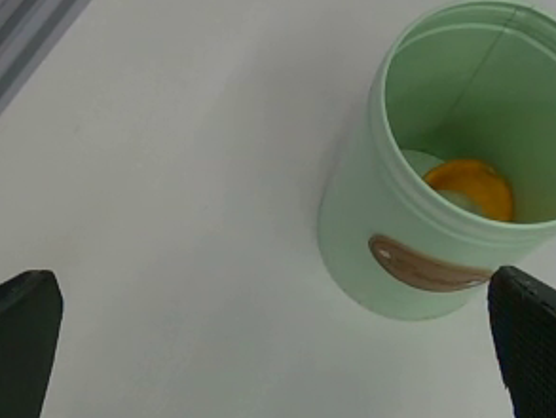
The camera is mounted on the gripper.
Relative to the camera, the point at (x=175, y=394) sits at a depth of 15.5in.
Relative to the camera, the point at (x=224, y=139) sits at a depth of 17.8in.
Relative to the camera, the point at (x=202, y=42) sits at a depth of 18.8in.
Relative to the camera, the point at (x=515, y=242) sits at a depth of 11.5in.
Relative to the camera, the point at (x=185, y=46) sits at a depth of 18.7in.
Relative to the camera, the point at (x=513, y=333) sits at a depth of 5.3in.
